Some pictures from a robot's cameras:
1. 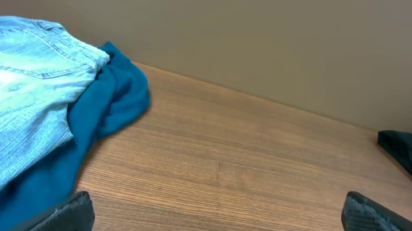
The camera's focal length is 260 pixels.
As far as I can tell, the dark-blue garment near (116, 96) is 0.42 meters from the camera.
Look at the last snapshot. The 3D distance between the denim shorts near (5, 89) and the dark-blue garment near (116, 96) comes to 0.15 meters.
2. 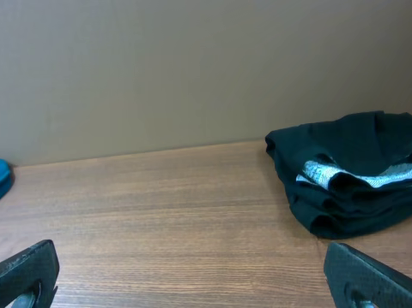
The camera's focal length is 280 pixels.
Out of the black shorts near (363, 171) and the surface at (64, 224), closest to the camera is the black shorts near (363, 171).
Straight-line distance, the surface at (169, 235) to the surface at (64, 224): 0.20 meters.
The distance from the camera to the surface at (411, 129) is 0.44 meters.
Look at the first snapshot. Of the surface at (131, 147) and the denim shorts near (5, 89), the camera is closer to the denim shorts near (5, 89).
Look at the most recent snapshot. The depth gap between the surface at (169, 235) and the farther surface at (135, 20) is 0.13 meters.
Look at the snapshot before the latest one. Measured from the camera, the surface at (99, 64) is 0.48 meters away.
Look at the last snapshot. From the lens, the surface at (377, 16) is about 0.48 meters away.
